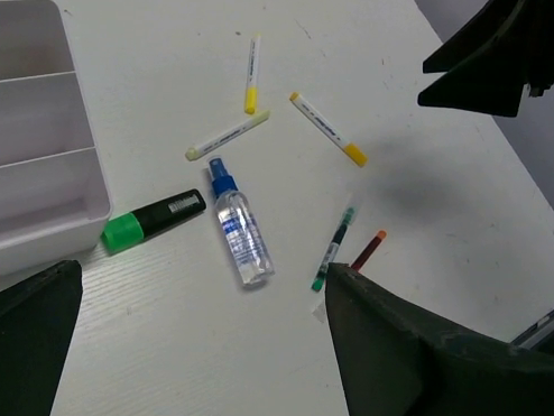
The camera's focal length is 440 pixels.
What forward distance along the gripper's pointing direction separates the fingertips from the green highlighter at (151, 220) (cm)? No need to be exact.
17 cm
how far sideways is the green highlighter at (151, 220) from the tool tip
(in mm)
Left: 55 mm
